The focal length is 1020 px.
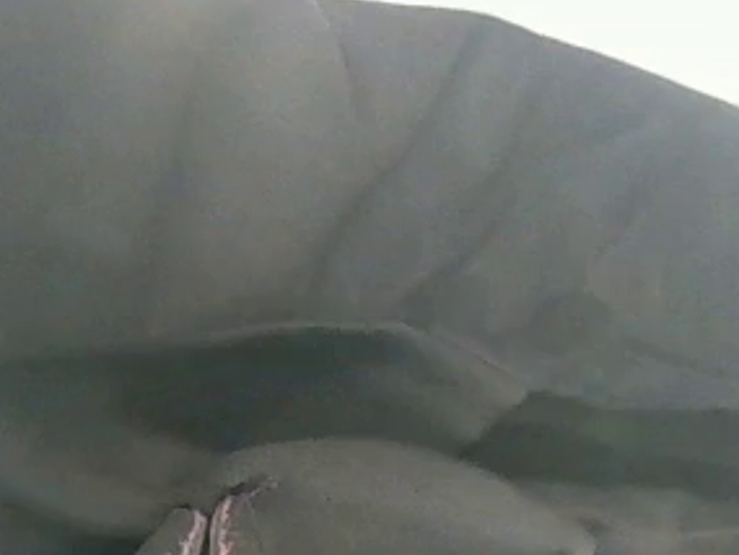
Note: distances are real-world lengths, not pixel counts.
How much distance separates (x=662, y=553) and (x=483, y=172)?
159mm

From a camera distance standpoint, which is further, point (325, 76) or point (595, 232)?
point (595, 232)

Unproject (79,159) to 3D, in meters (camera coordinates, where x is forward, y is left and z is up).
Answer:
(0.196, 0.056, 0.023)

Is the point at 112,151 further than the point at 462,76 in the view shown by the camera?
No

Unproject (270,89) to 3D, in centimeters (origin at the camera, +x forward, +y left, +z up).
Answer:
(22.1, 2.1, 4.0)

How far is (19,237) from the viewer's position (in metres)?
0.192

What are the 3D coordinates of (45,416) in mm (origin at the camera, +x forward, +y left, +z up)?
(204, 67, -29)

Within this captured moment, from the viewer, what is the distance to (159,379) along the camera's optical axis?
21.8 cm

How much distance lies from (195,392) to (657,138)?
0.156 metres

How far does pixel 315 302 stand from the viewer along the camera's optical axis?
241mm

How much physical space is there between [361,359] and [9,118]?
10.2 cm

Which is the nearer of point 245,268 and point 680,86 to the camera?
point 245,268

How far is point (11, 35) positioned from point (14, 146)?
2.0cm

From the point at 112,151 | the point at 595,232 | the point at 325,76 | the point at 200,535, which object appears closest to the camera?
the point at 200,535

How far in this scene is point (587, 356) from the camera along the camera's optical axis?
11.90 inches

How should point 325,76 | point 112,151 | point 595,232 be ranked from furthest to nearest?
point 595,232, point 325,76, point 112,151

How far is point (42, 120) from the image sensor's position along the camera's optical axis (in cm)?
19.0

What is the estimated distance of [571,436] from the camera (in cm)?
30.7

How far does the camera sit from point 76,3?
0.629 feet

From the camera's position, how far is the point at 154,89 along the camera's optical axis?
0.204 metres

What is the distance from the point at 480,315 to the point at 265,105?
0.089 metres

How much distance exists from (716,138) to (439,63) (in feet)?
0.353

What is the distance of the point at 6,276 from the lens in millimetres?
192
